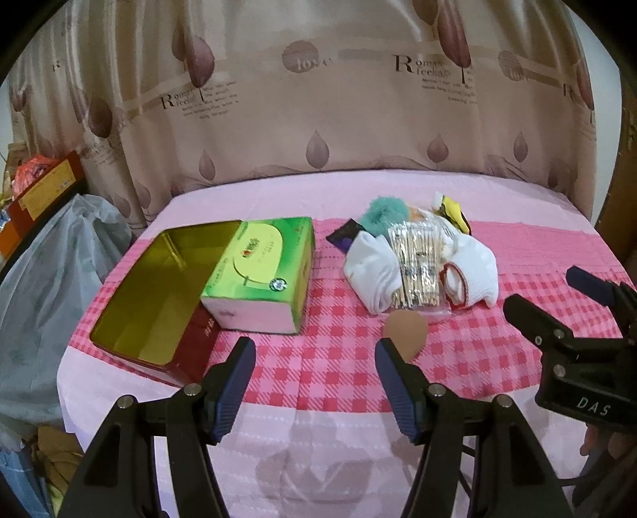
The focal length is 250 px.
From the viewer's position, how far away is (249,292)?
21.8cm

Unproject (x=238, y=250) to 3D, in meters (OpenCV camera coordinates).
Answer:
(-0.084, -0.026, 0.261)

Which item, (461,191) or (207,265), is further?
(461,191)

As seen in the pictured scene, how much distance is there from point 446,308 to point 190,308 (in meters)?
0.318

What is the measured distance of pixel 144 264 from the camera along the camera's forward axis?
329mm

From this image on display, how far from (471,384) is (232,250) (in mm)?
288

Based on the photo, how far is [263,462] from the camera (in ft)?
0.516

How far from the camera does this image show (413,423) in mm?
64

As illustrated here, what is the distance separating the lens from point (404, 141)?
463 millimetres

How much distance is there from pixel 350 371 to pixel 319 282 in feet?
0.400

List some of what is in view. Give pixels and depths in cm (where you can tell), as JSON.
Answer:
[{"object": "green tissue box", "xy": [262, 271], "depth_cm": 23.2}, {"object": "leaf-print curtain", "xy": [318, 99], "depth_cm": 42.3}, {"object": "grey plastic bag", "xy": [47, 271]}, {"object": "teal fluffy puff", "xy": [382, 210], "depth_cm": 32.1}, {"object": "tan sponge egg", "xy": [405, 328], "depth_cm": 21.1}, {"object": "open gold tin", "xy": [151, 287], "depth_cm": 33.8}]

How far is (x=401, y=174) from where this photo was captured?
49.9 centimetres

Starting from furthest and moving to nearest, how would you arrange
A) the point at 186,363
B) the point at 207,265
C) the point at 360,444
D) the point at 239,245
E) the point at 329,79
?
1. the point at 329,79
2. the point at 207,265
3. the point at 239,245
4. the point at 186,363
5. the point at 360,444

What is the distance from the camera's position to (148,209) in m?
0.559

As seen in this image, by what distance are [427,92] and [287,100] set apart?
303 mm

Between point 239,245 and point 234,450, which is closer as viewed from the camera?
point 234,450

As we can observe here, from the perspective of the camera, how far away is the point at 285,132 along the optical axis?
48.0 cm

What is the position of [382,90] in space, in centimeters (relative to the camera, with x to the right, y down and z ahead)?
(14.3, -38.5, 38.9)
